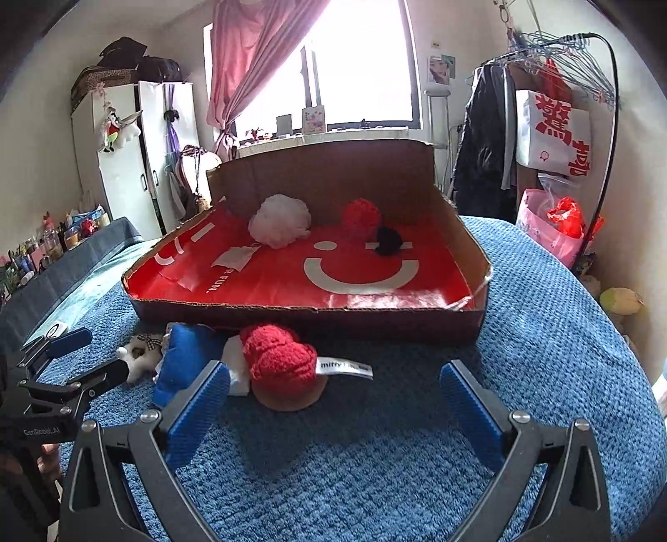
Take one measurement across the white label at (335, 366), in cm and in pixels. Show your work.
Real size ~ 3.5 cm
Endpoints: (316, 365), (372, 370)
Size in pixels = sqrt((372 - 316)**2 + (370 - 365)**2) = 56 px
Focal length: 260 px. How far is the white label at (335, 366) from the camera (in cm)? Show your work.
Depth = focal length * real size / size in pixels = 260 * 3.5 / 56 = 16.2 cm
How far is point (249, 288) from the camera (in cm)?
27.6
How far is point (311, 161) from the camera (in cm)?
35.7
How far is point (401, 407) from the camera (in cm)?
14.9
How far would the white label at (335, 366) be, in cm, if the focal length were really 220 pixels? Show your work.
Depth = focal length * real size / size in pixels = 220 * 3.5 / 56 = 13.8 cm
